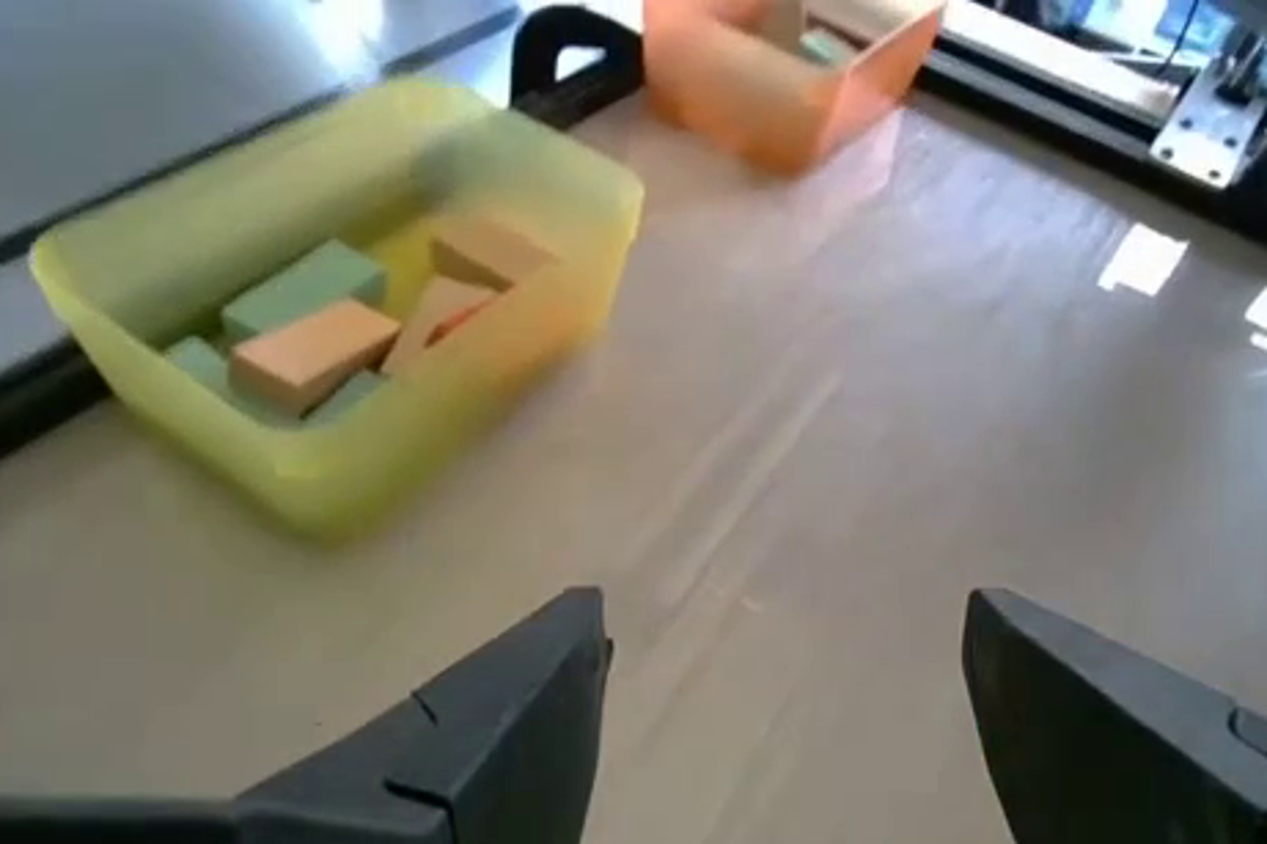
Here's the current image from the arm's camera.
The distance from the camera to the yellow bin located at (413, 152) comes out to 16 inches.
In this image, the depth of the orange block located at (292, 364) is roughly 12 inches.
